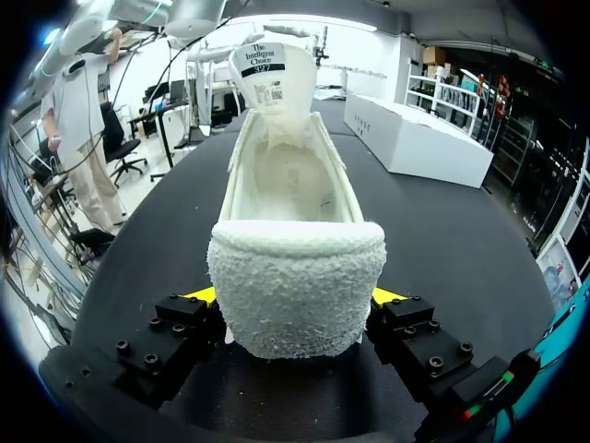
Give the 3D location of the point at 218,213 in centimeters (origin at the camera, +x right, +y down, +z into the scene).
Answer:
(-8.9, -0.5, 20.9)

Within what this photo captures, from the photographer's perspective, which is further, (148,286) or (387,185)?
(387,185)

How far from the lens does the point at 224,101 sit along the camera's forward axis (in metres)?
3.644

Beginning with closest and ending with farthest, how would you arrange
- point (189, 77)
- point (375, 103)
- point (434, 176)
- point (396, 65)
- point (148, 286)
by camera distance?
point (148, 286)
point (434, 176)
point (375, 103)
point (189, 77)
point (396, 65)

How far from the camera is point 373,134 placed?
14.28 inches

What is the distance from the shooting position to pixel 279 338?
0.062m

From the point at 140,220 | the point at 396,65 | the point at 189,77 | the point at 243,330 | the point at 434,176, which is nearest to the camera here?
the point at 243,330

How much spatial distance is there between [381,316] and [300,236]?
0.060 m

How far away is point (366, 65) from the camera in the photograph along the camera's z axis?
3272mm

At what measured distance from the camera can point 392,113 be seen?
27.6 cm

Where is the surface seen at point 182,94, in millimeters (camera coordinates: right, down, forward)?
(-1236, -1336, 1542)

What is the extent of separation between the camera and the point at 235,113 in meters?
3.830

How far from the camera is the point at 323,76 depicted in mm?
3393

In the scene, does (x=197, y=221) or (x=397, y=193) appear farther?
(x=397, y=193)

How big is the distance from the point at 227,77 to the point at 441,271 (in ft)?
15.881

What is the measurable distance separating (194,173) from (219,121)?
7.131 feet

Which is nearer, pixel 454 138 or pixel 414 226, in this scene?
pixel 414 226

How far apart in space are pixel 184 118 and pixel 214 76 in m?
2.602

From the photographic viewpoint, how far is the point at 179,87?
1.466 metres

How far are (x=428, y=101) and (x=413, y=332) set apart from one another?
502.8cm

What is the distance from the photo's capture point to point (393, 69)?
325.4cm

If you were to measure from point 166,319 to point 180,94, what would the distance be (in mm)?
2348

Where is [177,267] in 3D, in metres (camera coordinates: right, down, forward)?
(-0.109, 0.045, 0.151)
